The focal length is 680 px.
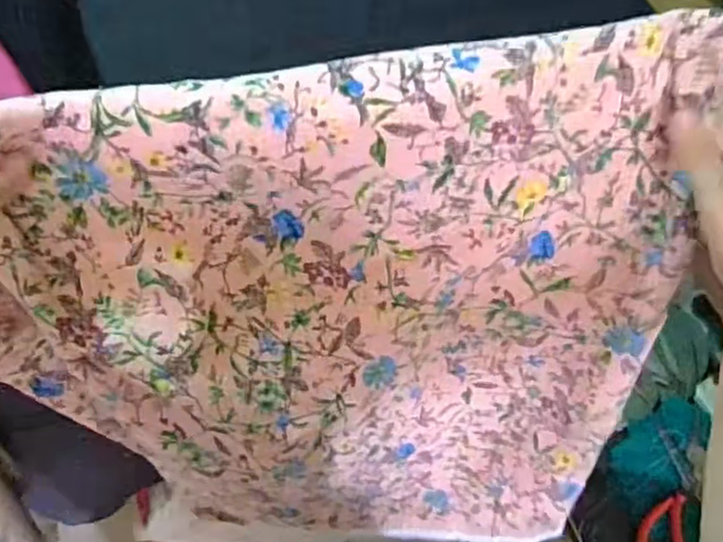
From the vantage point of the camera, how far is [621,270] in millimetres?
467

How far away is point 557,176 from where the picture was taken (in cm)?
42.7

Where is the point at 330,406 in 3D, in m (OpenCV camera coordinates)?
(-0.022, 0.096, 0.467)

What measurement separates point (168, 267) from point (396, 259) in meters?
0.142

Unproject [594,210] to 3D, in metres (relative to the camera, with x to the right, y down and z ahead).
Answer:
(0.148, -0.035, 0.447)

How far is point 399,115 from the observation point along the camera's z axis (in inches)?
14.69

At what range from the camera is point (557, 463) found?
575 millimetres

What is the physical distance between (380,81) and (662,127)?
17.1 cm

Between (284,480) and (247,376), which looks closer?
(247,376)

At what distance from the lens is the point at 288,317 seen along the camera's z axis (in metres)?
0.438

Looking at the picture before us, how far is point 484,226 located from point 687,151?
0.119 metres

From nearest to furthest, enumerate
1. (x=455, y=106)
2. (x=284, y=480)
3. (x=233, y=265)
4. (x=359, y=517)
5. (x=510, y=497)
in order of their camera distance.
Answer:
(x=455, y=106) → (x=233, y=265) → (x=284, y=480) → (x=510, y=497) → (x=359, y=517)

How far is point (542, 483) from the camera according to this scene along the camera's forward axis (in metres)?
0.594

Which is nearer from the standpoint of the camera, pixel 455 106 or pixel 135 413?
pixel 455 106

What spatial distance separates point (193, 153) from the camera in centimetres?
36.8

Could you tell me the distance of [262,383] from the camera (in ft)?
1.475

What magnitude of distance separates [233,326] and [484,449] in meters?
0.292

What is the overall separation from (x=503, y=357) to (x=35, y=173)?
34.9cm

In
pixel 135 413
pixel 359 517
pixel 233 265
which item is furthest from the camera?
pixel 359 517

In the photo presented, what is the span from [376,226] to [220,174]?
101 millimetres

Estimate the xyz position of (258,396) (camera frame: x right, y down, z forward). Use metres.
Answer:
(-0.069, 0.086, 0.448)

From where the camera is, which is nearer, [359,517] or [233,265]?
[233,265]

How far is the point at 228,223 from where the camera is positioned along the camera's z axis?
1.359 feet
